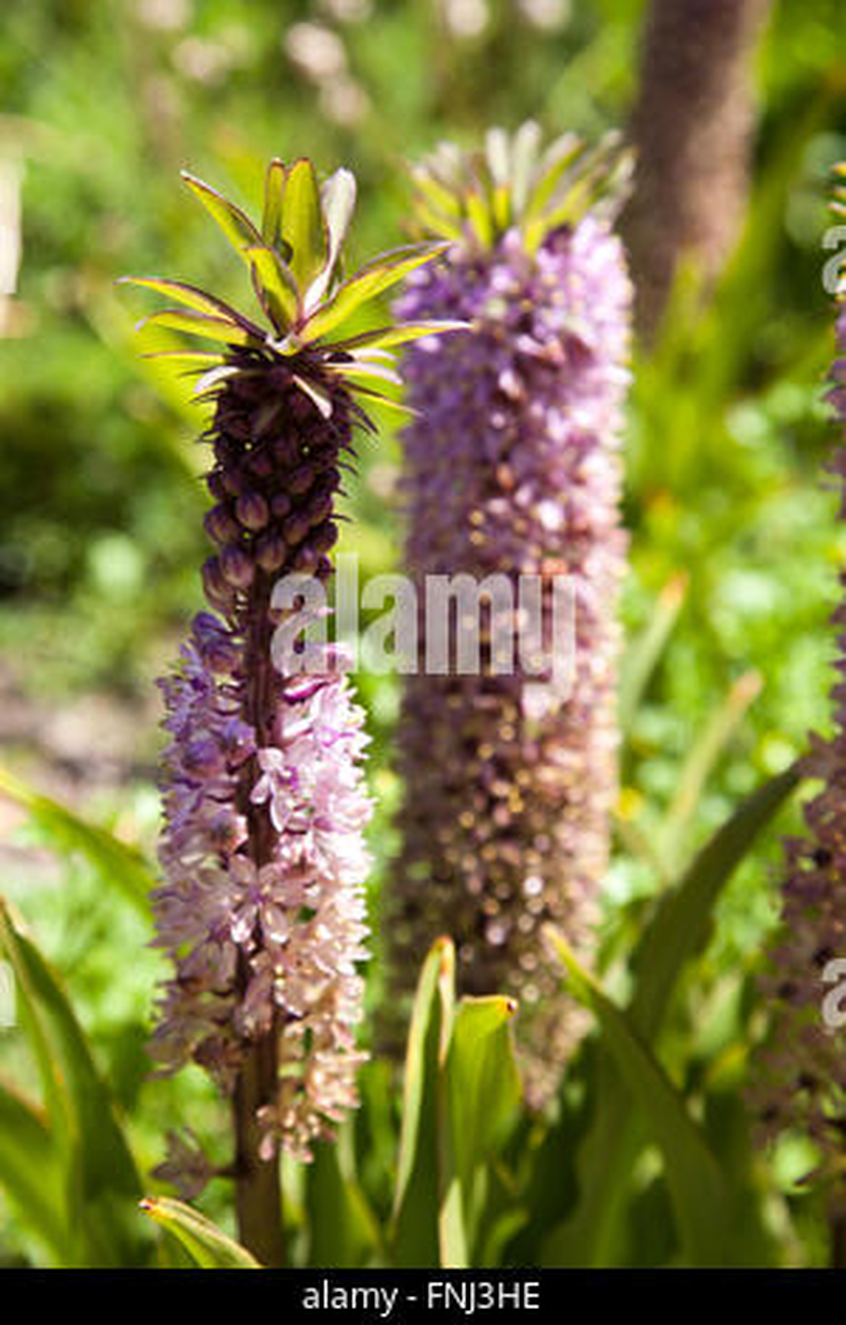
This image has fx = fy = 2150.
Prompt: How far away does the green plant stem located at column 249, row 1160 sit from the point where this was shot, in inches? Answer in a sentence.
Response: From where the picture was taken, the green plant stem located at column 249, row 1160 is about 24.5 inches away.

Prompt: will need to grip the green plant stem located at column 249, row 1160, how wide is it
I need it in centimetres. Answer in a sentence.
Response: Edge to edge, the green plant stem located at column 249, row 1160 spans 1.2 centimetres.

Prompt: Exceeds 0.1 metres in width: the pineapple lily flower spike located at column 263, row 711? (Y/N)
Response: N

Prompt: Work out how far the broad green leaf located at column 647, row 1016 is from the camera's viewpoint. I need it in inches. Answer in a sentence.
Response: Looking through the camera, the broad green leaf located at column 647, row 1016 is about 27.7 inches away.

